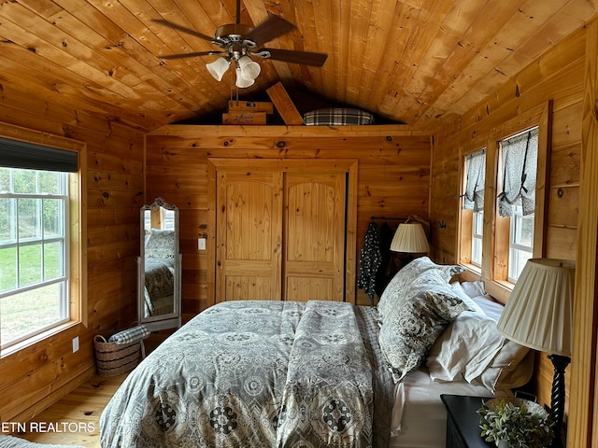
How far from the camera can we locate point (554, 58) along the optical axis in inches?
69.7

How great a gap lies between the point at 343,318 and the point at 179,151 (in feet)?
9.06

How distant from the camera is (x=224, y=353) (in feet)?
6.73

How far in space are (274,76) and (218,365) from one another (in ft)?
10.1

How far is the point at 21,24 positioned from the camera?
202 cm

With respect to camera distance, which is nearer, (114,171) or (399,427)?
(399,427)

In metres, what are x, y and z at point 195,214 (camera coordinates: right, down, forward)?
(-1.18, -0.11, 4.36)

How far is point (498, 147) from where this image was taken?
2.45m

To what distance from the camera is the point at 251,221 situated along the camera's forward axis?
14.2 feet

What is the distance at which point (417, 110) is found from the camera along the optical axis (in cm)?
349

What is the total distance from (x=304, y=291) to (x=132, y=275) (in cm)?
187

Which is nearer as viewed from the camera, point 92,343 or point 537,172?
point 537,172

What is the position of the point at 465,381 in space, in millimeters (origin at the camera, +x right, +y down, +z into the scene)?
(821, 775, 1881)

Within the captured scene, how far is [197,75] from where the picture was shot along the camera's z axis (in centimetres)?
333

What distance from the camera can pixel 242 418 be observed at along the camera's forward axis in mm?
1811

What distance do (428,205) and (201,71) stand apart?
2638 millimetres

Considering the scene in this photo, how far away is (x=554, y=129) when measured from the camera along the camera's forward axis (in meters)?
1.75

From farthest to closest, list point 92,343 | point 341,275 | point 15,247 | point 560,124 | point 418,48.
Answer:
point 341,275, point 92,343, point 15,247, point 418,48, point 560,124

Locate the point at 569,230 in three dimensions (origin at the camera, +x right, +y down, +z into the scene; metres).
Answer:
(1.12, 0.03, 1.58)

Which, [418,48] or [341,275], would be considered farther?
[341,275]

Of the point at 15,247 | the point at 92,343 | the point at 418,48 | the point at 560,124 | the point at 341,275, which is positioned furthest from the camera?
the point at 341,275

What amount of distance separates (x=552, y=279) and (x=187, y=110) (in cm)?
378

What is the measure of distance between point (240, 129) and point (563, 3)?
3.20 metres
